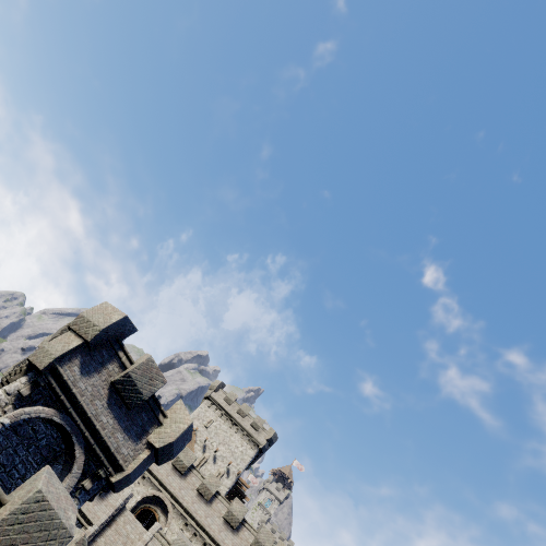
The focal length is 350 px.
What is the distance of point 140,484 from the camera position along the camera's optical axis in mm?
26635

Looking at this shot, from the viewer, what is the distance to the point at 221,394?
48.3 meters

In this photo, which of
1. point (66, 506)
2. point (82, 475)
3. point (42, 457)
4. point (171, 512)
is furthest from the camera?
point (171, 512)

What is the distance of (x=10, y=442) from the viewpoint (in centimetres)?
1318

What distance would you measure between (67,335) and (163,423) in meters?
5.19

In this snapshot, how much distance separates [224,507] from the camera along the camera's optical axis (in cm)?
2767

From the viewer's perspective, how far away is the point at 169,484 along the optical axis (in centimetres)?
2721

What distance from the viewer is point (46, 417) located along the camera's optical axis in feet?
36.3

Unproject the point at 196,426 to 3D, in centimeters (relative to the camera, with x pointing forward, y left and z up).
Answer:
(4398, 1038, -2053)

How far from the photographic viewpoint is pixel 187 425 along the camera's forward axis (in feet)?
45.5

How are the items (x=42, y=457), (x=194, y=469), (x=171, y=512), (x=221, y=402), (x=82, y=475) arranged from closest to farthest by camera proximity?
(x=82, y=475), (x=42, y=457), (x=171, y=512), (x=194, y=469), (x=221, y=402)

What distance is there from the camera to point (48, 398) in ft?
37.8

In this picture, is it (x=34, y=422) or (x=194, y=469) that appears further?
(x=194, y=469)

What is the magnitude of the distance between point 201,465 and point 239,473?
4.79 m

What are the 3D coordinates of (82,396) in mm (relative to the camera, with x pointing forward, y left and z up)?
(11888, 7017, -4599)

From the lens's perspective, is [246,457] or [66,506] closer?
[66,506]

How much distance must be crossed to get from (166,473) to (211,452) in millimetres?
15901

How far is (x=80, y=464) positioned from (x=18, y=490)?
16.0 ft

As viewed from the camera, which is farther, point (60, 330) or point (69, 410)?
point (60, 330)

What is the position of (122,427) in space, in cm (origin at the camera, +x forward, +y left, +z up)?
(1255, 582, -601)

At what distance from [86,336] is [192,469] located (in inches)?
867

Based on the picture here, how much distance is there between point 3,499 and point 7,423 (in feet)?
15.5

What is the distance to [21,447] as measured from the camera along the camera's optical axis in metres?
13.4
